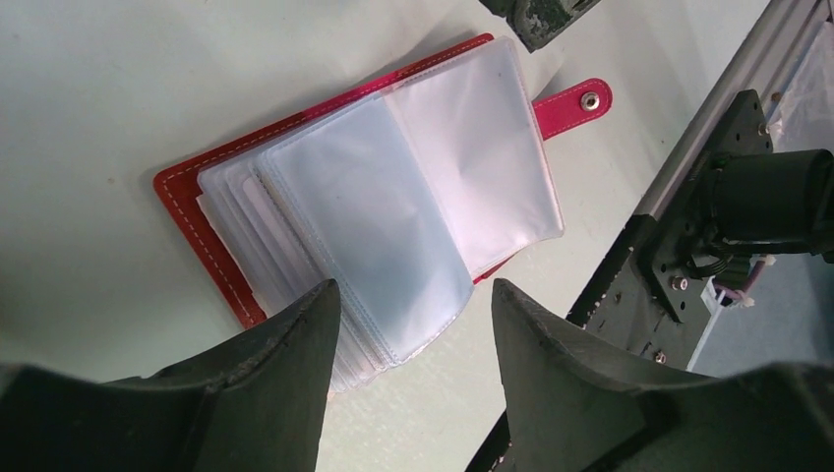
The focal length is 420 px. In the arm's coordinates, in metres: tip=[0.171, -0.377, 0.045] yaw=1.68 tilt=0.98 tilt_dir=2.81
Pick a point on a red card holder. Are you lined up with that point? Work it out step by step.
Red card holder: at (577, 105)
Spot straight below the gripper: (389, 281)
Gap right in the picture ≈ 0.118 m
Gap up in the picture ≈ 0.085 m
Picture right, in the arm's axes = (cos(yaw), sin(yaw)) = (cos(1.68), sin(1.68)) = (-0.109, 0.994)
Picture up, in the arm's axes = (-sin(yaw), cos(yaw)) = (-0.994, -0.109)
Move = gap right · picture right + gap up · picture up = 0.118 · (-0.109, 0.994) + 0.085 · (-0.994, -0.109) = (-0.097, 0.108) m
Target = tip + move = (0.171, -0.377) + (-0.097, 0.108) = (0.074, -0.269) m
Length of the move = √((-0.097)² + 0.108²) = 0.145 m
Lined up (within 0.02 m)? 0.145 ≥ 0.02, so no
